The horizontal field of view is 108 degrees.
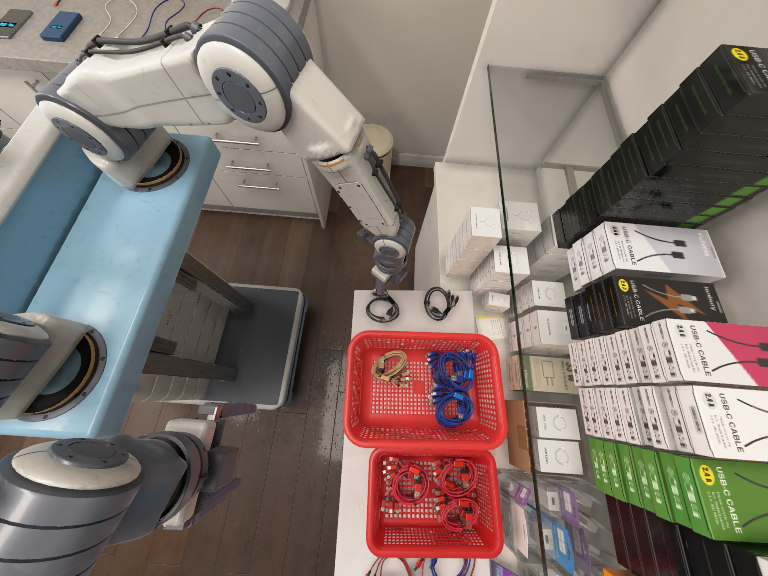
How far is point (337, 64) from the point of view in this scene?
1.405 metres

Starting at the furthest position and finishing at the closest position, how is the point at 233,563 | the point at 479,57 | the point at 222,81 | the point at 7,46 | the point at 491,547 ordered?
1. the point at 233,563
2. the point at 7,46
3. the point at 479,57
4. the point at 491,547
5. the point at 222,81

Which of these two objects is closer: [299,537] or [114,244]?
[114,244]

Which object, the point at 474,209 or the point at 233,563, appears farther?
the point at 233,563

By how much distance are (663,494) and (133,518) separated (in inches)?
19.71

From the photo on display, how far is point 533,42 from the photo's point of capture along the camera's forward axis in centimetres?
68.9

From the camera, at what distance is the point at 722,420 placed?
28.1 centimetres

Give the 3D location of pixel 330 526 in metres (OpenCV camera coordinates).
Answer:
(-0.235, 1.048, 1.224)

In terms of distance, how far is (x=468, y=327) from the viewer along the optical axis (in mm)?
810

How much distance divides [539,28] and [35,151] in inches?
40.01

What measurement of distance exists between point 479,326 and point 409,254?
3.144 ft

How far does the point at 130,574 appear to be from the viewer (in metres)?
1.139

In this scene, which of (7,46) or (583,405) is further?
(7,46)

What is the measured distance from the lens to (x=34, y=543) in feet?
0.431

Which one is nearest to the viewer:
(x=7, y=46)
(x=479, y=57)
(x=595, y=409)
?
(x=595, y=409)

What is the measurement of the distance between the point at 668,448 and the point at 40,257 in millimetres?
890

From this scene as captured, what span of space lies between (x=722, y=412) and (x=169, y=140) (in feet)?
2.920

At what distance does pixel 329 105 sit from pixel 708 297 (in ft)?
1.879

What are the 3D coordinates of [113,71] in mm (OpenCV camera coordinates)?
(-304, -243, 313)

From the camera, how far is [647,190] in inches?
15.34

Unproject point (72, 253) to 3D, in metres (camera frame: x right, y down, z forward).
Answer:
(-0.501, -0.056, 0.448)

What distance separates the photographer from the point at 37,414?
0.365 m

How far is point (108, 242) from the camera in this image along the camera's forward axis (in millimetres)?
458
